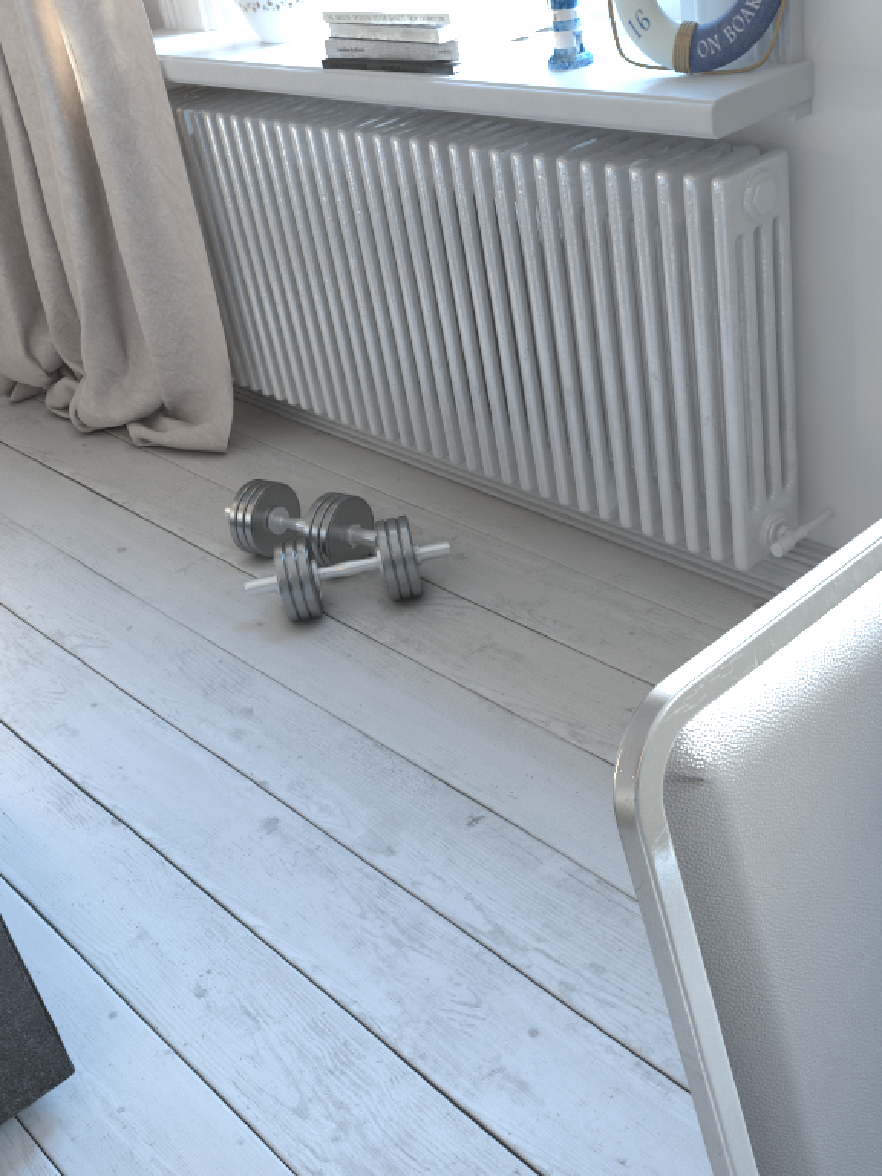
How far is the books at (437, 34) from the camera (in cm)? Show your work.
Edges: (328, 30), (552, 30)
Real size ≈ 32.3 cm
Size in the image = 552 − 328 = 224 px
Focal length ≈ 1360 px
Depth = focal length × real size ÷ size in the image = 1360 × 32.3 ÷ 224 = 196.1 cm
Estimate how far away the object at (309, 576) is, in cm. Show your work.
Edges: (244, 591), (450, 548)
Real size ≈ 33.1 cm
Size in the image = √((450 − 244)² + (591 − 548)²) = 210 px
Depth = focal length × real size ÷ size in the image = 1360 × 33.1 ÷ 210 = 214.4 cm
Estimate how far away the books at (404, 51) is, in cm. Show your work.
Edges: (329, 28), (554, 29)
Real size ≈ 32.2 cm
Size in the image = √((554 − 329)² + (29 − 28)²) = 225 px
Depth = focal length × real size ÷ size in the image = 1360 × 32.2 ÷ 225 = 194.6 cm
